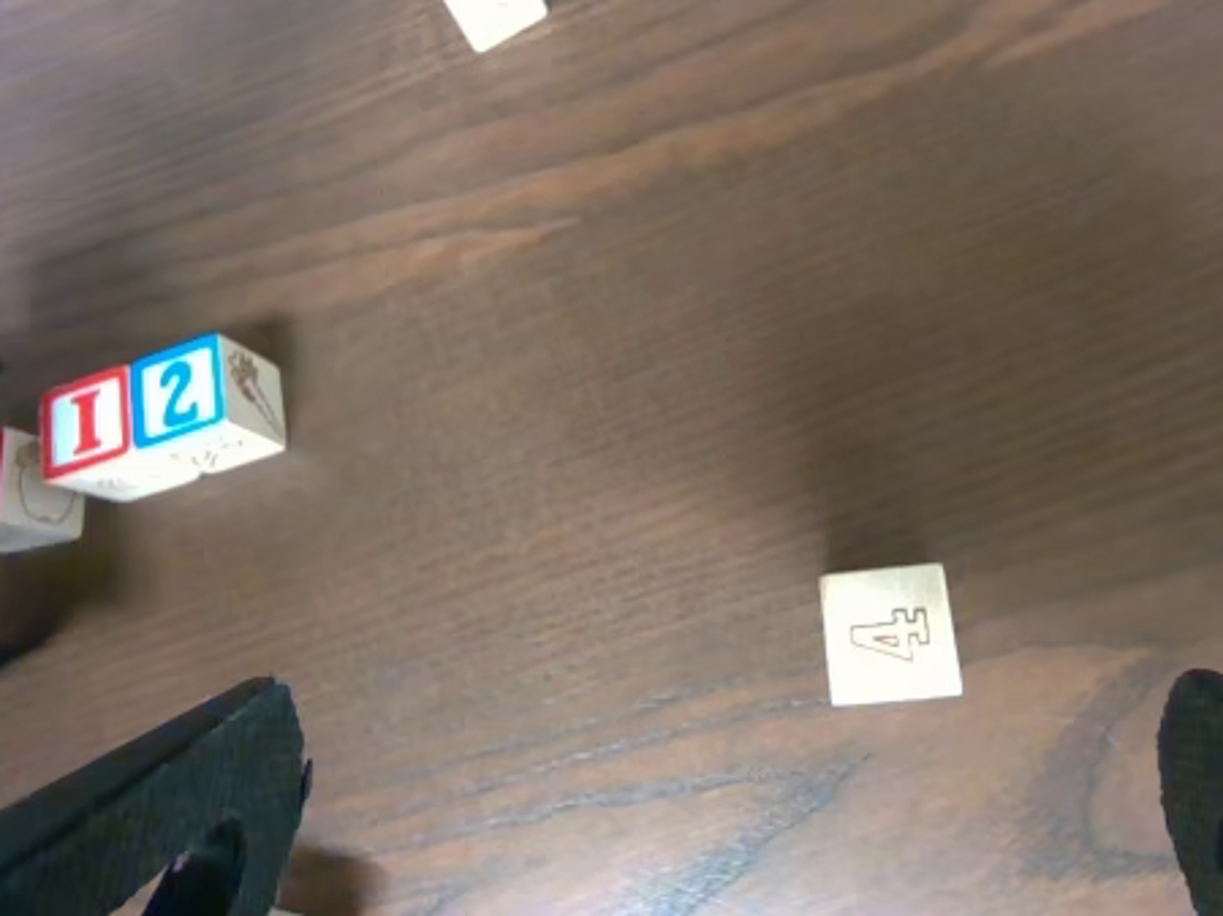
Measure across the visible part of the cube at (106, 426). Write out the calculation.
Actual size ≈ 4.0 cm
Endpoints: (89, 375), (130, 499)
Size in the image = √((130 - 89)² + (499 - 375)²) = 131 px
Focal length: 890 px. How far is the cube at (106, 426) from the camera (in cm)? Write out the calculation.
Distance from the camera = focal length × actual size / size in the image = 890 × 4.0 / 131 = 27.2 cm
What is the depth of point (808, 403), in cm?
25.6
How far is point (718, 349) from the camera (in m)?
0.265
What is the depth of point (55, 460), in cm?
25.6
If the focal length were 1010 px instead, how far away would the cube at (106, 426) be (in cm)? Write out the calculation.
Distance from the camera = focal length × actual size / size in the image = 1010 × 4.0 / 131 = 30.8 cm
